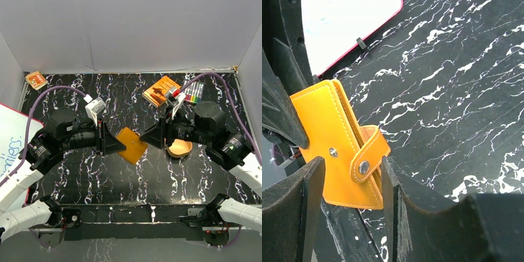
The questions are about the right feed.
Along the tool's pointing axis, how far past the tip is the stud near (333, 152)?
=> About 2.3 centimeters
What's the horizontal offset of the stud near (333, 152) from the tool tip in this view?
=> 1.5 centimeters left
